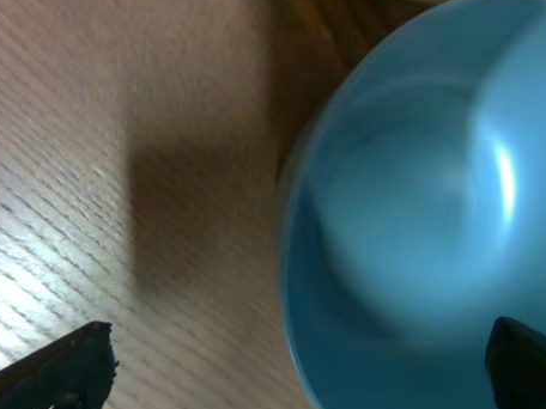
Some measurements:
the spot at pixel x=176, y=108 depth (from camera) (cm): 15.5
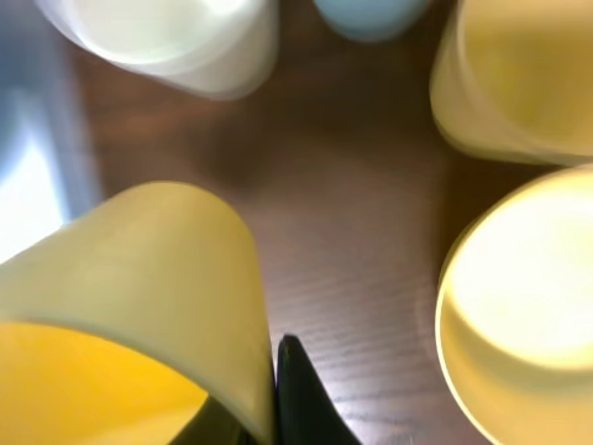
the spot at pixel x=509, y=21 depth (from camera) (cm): 19.3
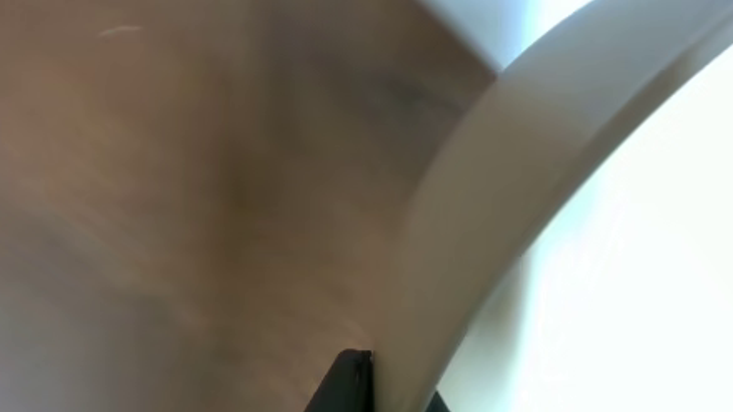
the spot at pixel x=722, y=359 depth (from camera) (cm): 13.5
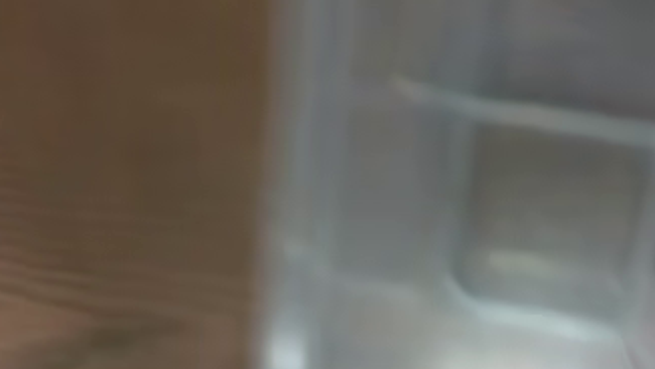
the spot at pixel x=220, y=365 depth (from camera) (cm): 27.2
